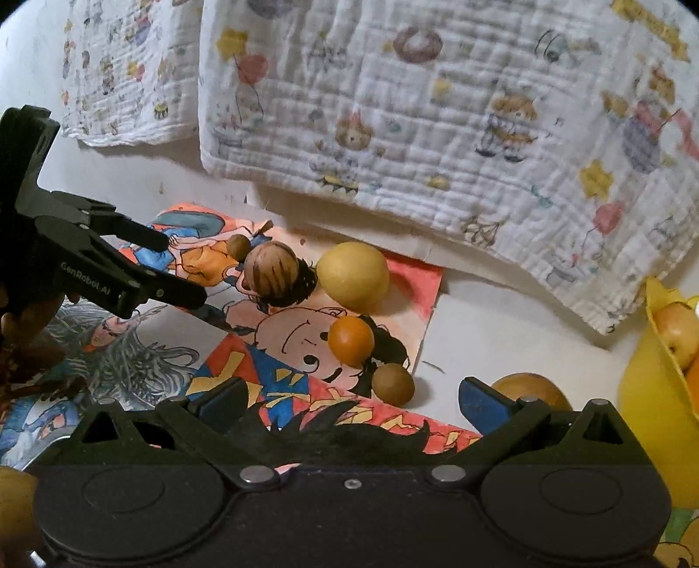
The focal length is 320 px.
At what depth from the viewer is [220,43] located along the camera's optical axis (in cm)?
18.6

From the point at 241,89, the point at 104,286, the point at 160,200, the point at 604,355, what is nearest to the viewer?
the point at 104,286

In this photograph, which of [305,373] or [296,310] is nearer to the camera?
[305,373]

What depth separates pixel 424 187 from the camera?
0.25 meters

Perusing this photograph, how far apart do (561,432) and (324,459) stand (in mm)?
142

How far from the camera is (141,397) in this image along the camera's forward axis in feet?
0.62

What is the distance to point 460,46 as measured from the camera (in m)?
0.17

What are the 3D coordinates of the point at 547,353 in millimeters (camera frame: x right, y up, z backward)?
(179, -48, -262)

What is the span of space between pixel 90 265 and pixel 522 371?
309mm

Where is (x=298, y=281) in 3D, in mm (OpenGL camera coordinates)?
(-53, 19, -312)

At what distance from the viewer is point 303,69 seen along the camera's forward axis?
0.21 metres

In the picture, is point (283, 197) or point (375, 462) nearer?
point (375, 462)

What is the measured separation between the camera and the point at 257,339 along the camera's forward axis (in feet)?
0.82

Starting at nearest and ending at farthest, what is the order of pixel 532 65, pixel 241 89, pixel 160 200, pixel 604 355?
pixel 532 65 < pixel 241 89 < pixel 604 355 < pixel 160 200

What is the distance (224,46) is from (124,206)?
0.42 metres

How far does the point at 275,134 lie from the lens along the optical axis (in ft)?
0.80

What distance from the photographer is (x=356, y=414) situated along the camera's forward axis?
0.675ft

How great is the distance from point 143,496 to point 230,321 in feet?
0.75

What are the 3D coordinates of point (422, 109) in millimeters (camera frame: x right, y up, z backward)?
(52, 144, -211)

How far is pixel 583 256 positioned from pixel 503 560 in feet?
0.82

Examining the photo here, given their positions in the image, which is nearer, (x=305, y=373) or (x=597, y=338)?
(x=305, y=373)

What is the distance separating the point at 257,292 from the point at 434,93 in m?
0.22

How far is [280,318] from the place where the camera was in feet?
0.89
